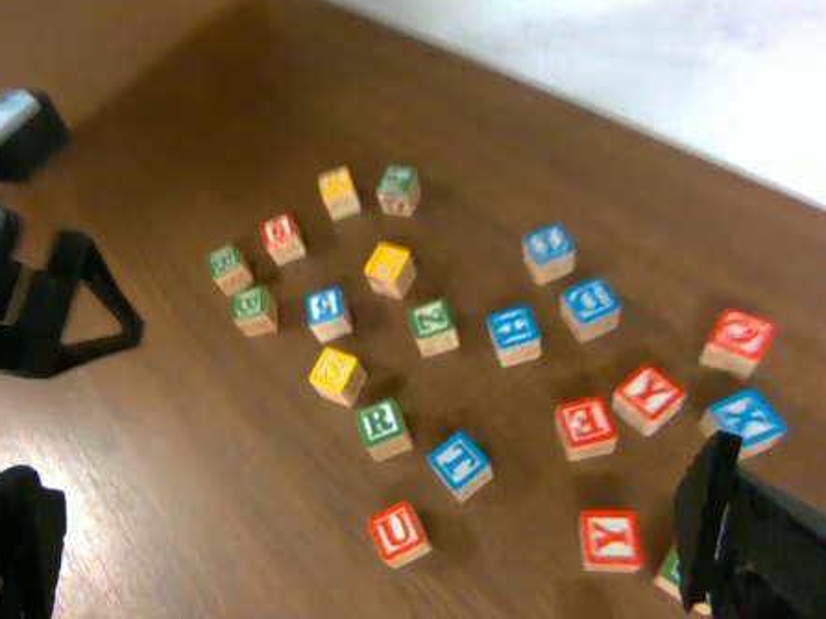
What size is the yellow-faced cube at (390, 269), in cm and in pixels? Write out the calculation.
Physical size ≈ 4.3 cm
Opposite edges: (383, 294), (398, 247)
Size in pixels = √((398 − 383)² + (294 − 247)²) = 49 px
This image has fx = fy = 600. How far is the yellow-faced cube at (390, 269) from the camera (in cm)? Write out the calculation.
Depth = focal length × physical size / size in pixels = 600 × 4.3 / 49 = 52.7 cm
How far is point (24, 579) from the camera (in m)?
0.084
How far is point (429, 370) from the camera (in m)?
0.476
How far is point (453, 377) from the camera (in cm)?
46.6
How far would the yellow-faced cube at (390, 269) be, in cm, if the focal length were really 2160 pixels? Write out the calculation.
Depth = focal length × physical size / size in pixels = 2160 × 4.3 / 49 = 189.6 cm
